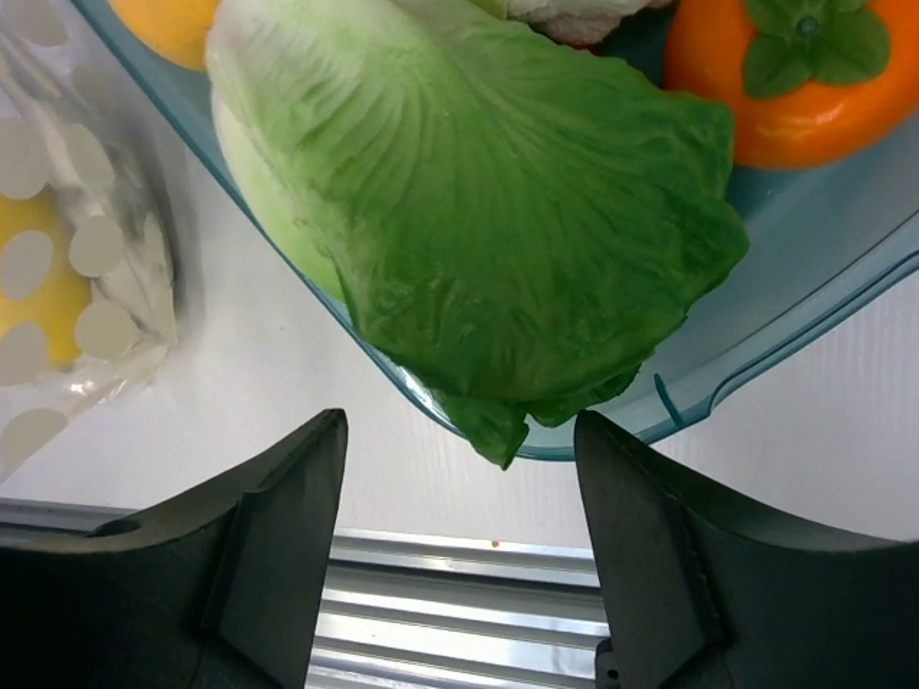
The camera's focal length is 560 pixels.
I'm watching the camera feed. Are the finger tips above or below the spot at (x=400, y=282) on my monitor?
below
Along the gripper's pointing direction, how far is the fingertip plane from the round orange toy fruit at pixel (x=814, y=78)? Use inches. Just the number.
3.8
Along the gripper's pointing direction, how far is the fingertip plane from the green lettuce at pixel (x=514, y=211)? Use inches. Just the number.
1.1
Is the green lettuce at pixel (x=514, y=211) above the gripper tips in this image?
yes
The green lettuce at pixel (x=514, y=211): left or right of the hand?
right
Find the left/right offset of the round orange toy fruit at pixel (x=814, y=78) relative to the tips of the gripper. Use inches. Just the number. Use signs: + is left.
-4.4
